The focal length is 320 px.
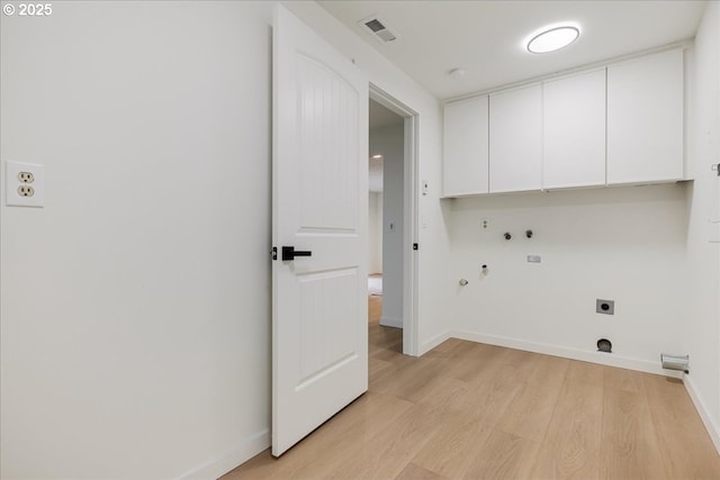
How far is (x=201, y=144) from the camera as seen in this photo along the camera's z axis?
1.33 m

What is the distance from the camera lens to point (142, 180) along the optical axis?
3.77 feet

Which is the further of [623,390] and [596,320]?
[596,320]

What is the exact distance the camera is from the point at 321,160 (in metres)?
1.76

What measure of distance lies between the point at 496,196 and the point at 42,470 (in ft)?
10.9

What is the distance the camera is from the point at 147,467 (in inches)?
46.2

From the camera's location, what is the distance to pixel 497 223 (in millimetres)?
3137

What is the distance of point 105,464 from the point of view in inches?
42.1

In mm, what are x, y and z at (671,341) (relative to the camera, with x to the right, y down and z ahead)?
(2313, 753, 2400)

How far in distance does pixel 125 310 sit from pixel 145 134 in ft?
2.05

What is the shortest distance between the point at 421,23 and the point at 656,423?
2702 millimetres

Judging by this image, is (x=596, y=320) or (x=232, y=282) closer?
(x=232, y=282)

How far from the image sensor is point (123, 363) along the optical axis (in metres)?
1.11

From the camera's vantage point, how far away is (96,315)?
3.43ft

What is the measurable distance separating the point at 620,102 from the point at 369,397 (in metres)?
2.78

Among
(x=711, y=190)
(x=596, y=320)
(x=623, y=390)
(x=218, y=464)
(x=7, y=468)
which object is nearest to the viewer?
(x=7, y=468)

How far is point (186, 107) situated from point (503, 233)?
2801mm

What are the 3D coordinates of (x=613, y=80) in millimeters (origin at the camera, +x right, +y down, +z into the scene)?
(1899, -1196, 2416)

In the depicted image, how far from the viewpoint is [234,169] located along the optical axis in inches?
57.1

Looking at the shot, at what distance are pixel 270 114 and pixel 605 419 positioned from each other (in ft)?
8.15

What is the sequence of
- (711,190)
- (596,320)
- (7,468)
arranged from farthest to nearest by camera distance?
1. (596,320)
2. (711,190)
3. (7,468)

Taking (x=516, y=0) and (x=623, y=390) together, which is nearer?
(x=516, y=0)

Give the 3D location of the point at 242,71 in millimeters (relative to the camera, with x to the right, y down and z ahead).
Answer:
(-539, -774, 1480)
